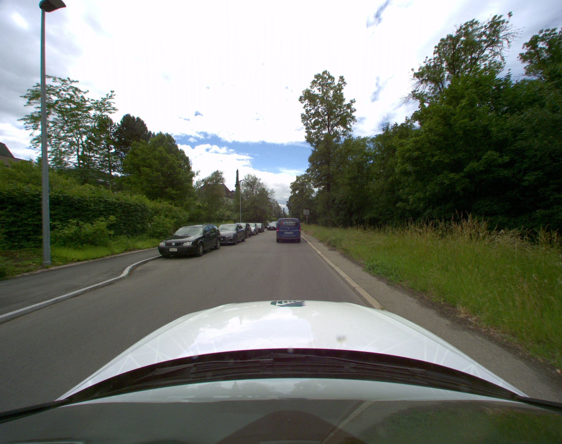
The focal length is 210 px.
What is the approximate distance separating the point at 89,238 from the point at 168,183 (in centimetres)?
1596

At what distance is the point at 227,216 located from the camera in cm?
4854

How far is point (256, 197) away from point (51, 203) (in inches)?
1633

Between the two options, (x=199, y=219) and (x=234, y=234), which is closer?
(x=234, y=234)

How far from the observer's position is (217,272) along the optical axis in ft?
21.1

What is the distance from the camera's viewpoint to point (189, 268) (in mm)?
7097

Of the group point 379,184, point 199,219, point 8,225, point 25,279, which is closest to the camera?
point 25,279

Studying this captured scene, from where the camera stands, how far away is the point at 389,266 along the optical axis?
579 cm

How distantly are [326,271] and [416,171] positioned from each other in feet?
32.8

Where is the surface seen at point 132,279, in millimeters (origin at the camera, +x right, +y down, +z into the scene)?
(-4177, 1586, 5754)

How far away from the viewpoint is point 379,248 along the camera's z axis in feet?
27.2

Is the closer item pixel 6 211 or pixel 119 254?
pixel 6 211

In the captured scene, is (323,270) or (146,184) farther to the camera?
(146,184)

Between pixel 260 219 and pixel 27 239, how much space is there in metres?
50.3

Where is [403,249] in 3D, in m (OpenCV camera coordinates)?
(3.87, 0.93, 6.85)

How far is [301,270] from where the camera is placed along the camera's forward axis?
6621mm

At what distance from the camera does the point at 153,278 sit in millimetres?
5886

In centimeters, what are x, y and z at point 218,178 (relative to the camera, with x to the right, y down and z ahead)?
(-1007, -623, 3168)

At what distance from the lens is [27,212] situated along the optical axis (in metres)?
7.35

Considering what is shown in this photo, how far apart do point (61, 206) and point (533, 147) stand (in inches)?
688

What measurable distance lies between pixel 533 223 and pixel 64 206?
18895mm

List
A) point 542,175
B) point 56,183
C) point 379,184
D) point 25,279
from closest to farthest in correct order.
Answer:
point 25,279 → point 542,175 → point 56,183 → point 379,184

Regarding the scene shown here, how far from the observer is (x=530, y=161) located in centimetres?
841
